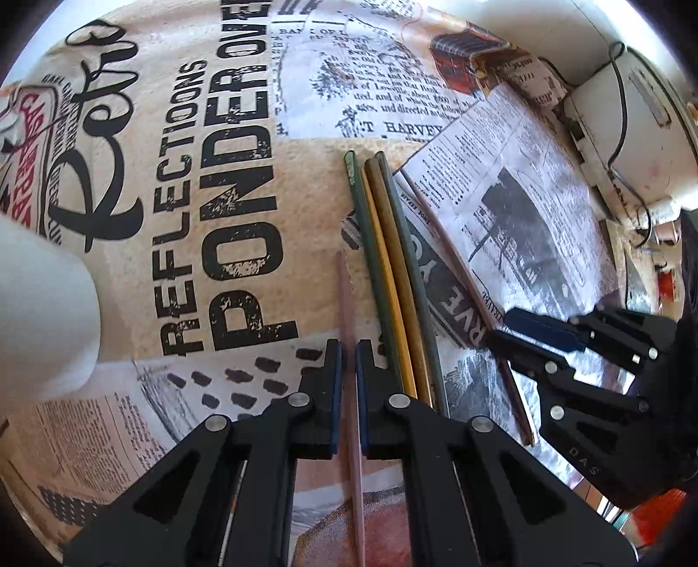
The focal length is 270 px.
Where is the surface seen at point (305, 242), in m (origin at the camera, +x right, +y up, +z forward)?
(-0.022, 0.019, 0.130)

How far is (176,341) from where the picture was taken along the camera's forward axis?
106mm

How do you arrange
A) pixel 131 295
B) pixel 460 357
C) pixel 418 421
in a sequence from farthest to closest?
pixel 460 357 > pixel 131 295 > pixel 418 421

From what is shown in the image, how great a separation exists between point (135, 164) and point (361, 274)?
0.151 m

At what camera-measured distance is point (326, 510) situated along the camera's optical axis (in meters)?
0.109

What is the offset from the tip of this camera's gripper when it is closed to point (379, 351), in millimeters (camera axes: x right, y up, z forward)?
(15, -1, 0)

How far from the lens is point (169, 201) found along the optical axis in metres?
0.114

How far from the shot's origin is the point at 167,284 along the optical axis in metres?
0.109

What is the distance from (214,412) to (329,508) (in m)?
0.084

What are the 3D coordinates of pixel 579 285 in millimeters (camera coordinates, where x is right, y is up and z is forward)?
(225, -4, 190)

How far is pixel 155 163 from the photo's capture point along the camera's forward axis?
11.3 cm

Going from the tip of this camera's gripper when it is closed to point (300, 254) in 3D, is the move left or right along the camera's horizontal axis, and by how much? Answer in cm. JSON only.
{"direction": "left", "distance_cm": 2.3}

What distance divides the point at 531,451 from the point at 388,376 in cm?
18.2

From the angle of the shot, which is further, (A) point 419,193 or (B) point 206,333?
(A) point 419,193

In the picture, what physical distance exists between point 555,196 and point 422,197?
6.65 inches

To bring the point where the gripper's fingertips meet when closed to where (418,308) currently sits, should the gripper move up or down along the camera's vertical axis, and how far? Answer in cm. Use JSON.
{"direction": "up", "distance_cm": 2.0}

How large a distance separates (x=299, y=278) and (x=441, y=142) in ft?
0.450

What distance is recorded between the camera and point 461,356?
0.142 metres

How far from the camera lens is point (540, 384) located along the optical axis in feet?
0.328

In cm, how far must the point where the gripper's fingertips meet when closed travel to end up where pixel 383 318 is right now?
2.4

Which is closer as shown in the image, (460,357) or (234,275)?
(234,275)

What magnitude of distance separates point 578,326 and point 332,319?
0.142 metres

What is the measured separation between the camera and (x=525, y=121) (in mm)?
211

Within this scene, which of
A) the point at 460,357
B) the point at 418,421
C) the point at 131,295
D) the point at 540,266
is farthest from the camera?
the point at 540,266

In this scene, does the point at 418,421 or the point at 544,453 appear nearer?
the point at 418,421

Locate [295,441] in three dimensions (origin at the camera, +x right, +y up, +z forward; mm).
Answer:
(-15, -46, 65)

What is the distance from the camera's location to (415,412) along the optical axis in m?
0.071
